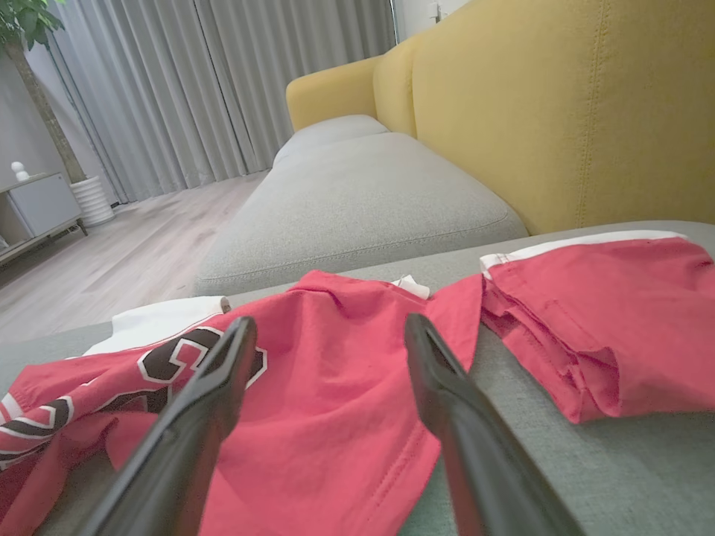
### Tell me how far it is between the red cloth at 331,357 and the yellow backrest at 592,97. Measure in centimetres.
It comes to 46.1cm.

### does the spot at pixel 232,109 exceed 700cm in distance from the camera
Answer yes or no.
No.

### Let me know the depth of the yellow backrest at 592,97. Measure in centimetres.
It's roughly 47.0cm from the lens.

### Between the spot at pixel 612,199 and the spot at pixel 344,120, what's the distance (centimetres)?
About 196.1cm, straight-line.

### Distance, the spot at pixel 232,109 to the spot at pixel 676,114 (centimetres)?
I get 350.2cm.

### what is the distance from camera to the spot at pixel 344,120 minus the distance to the red cloth at 331,357
Measure in centimetres.
202.5cm more distance.

### I want to know how far the spot at pixel 612,199 is from the camera. Measure in centimetres.
It's 50.9cm away.

